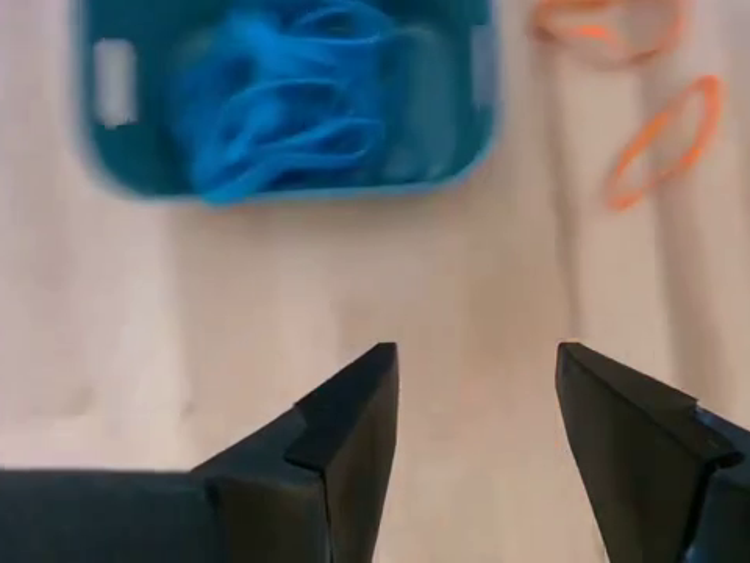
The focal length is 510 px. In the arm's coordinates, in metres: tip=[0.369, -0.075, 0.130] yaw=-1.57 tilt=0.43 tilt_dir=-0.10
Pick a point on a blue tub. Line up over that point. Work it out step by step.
Blue tub: pixel (282, 94)
Spot straight below the gripper: (443, 349)
Offset right in the image ≈ -0.070 m
Offset up in the image ≈ 0.108 m
Image right, in the arm's axes = (cos(yaw), sin(yaw)) = (cos(-1.57), sin(-1.57)) = (0.001, -1.000)
Image up, in the arm's axes = (-sin(yaw), cos(yaw)) = (1.000, 0.001)
Move = offset right × image right + offset up × image up = -0.070 × (0.001, -1.000) + 0.108 × (1.000, 0.001) = (0.108, 0.070) m
New position = tip + move = (0.369, -0.075) + (0.108, 0.070) = (0.477, -0.005) m
Distance to move = √(0.108² + 0.070²) = 0.129 m
Lined up to begin with (within 0.02 m)? 0.129 ≥ 0.02, so no
